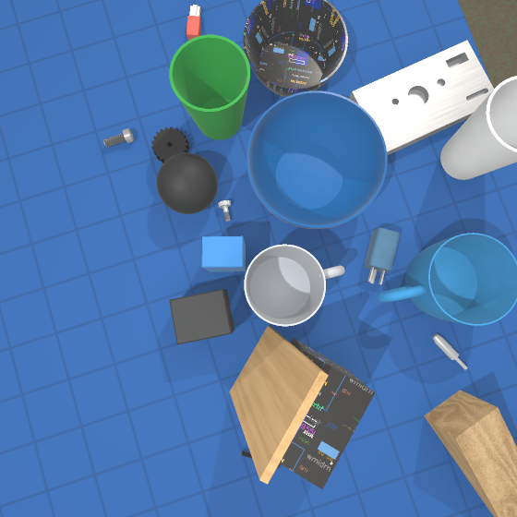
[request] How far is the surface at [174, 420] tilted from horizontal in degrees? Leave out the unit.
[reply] 0
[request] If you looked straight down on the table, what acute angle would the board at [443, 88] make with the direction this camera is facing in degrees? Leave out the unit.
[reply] 65
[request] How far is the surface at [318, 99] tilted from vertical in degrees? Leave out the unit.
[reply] 7
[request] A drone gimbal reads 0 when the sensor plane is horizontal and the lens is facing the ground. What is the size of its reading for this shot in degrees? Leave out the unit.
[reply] 6
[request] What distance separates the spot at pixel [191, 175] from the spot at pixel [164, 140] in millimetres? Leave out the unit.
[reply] 88
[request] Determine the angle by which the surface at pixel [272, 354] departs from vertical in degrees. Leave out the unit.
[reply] 13
